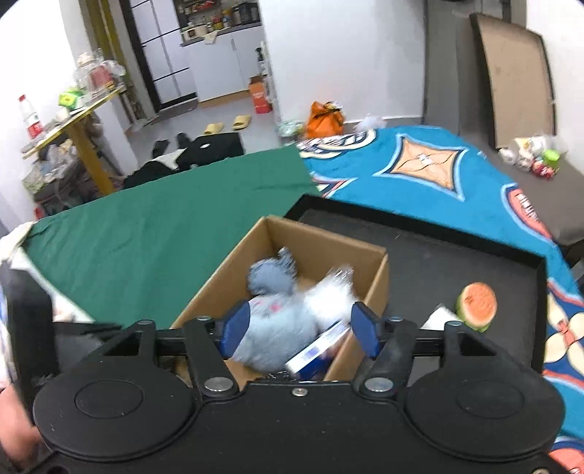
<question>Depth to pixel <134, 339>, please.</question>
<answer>3.0 in</answer>
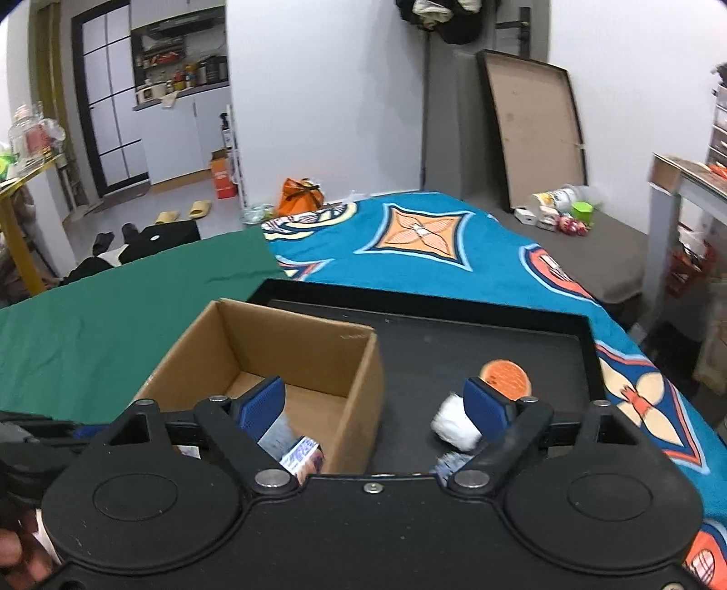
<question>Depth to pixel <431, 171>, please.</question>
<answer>64.9 in</answer>
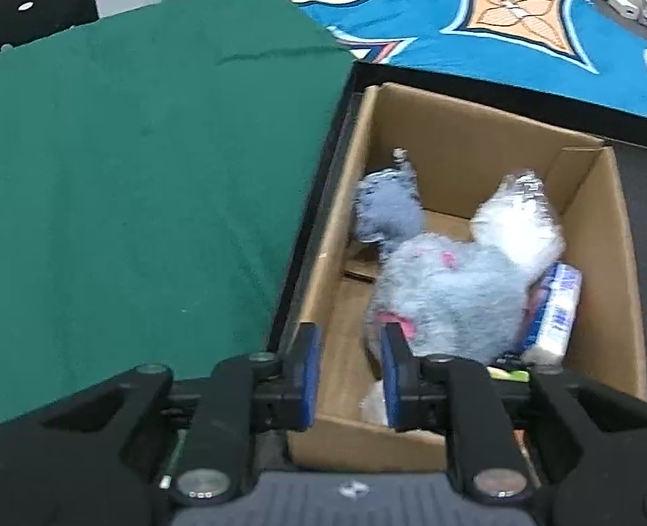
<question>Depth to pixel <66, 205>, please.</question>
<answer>14.2 in</answer>
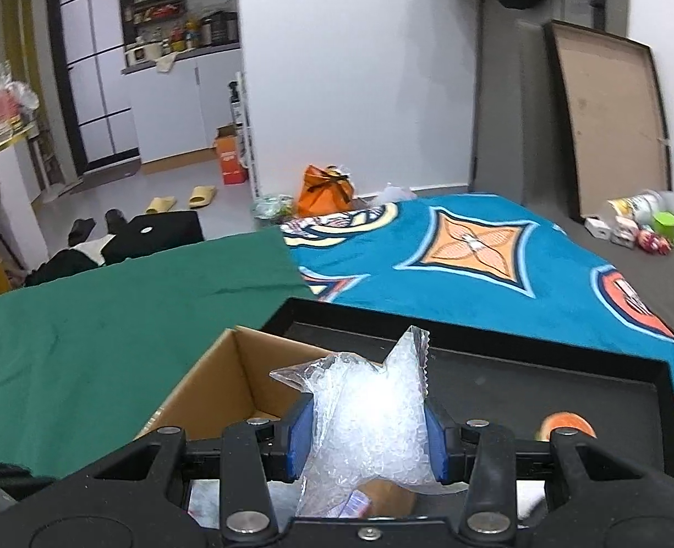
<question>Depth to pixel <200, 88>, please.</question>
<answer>91.6 in</answer>
